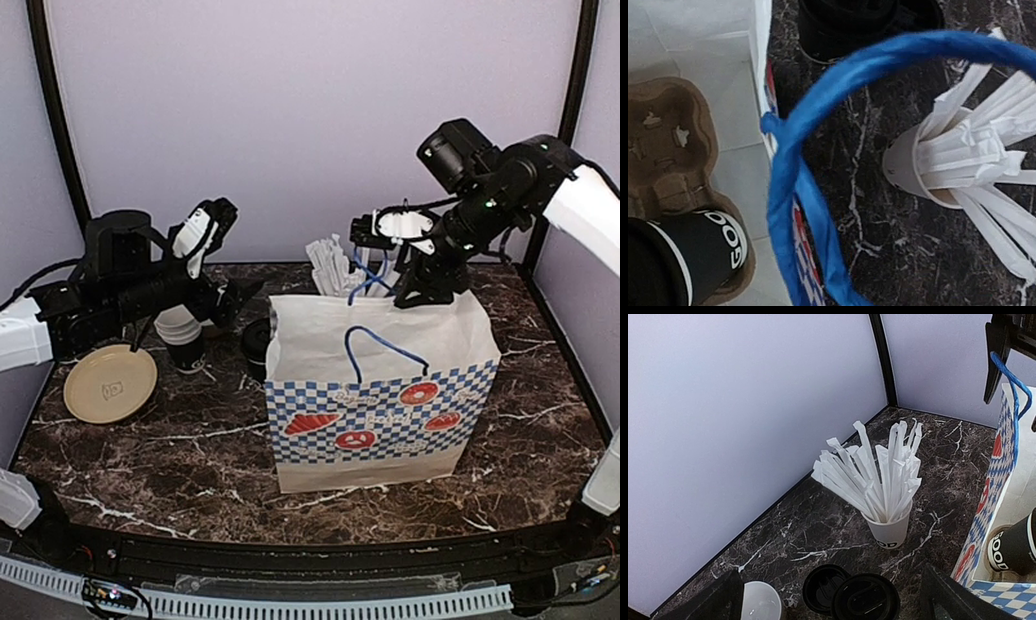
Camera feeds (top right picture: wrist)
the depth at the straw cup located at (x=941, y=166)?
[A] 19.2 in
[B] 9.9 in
B
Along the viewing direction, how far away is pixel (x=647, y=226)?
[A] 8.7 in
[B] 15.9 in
A
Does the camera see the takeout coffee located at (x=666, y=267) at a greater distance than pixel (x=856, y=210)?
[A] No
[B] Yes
A
